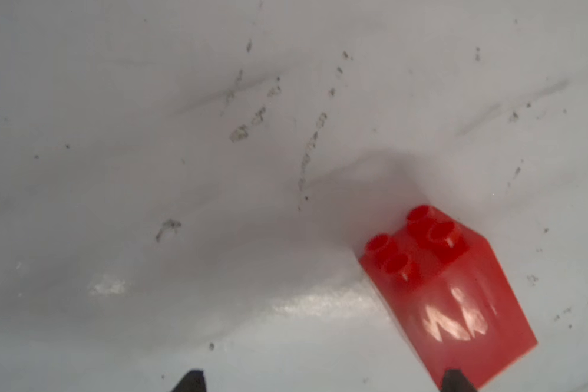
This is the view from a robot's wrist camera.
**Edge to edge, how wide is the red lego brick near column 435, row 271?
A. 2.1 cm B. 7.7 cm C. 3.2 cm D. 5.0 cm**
C.

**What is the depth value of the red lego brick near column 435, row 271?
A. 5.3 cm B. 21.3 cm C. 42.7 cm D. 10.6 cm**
D.

